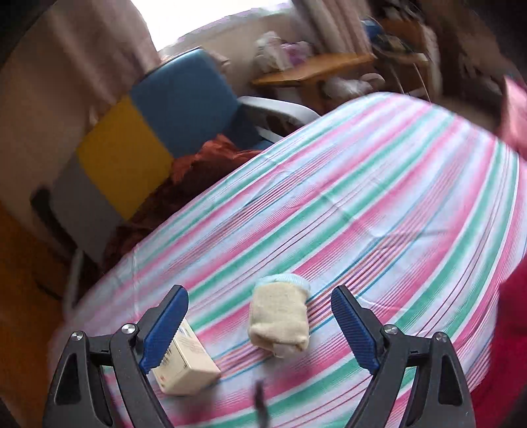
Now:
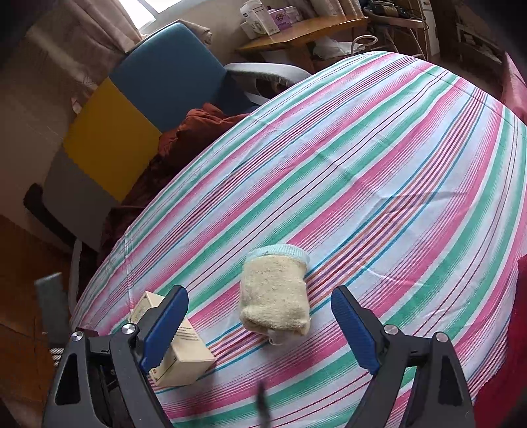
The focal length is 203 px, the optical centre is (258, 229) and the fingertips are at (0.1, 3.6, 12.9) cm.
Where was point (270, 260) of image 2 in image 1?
[277, 286]
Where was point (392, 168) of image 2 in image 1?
[385, 210]
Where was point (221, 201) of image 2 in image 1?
[232, 232]
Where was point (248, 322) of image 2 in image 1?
[255, 336]
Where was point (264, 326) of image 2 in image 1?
[270, 340]
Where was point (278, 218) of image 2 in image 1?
[284, 251]
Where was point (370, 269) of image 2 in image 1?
[362, 297]
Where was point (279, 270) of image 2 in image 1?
[285, 295]
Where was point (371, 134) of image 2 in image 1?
[369, 178]
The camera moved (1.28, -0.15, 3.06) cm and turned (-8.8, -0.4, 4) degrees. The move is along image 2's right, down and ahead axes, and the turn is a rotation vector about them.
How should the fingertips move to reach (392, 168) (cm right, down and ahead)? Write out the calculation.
In image 1: (385, 210)
Lens distortion: too large to triangulate
Depth ≈ 17.4 cm
Right of the camera ≈ 14.1 cm
Down from the camera ≈ -6.6 cm
Offset = (right, down, depth) - fingertips = (14.1, -6.6, 17.4) - (0.1, 3.6, 12.9) = (14.0, -10.2, 4.5) cm
Is that point where the fingertips would close? no
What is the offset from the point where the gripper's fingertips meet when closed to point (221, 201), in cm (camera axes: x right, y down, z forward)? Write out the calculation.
In image 1: (232, 232)
Lens distortion: too large to triangulate
Depth ≈ 26.8 cm
Right of the camera ≈ -5.1 cm
Down from the camera ≈ -3.8 cm
Offset = (right, down, depth) - fingertips = (-5.1, -3.8, 26.8) - (0.1, 3.6, 12.9) = (-5.2, -7.4, 13.9) cm
Is that point where the fingertips would close? no
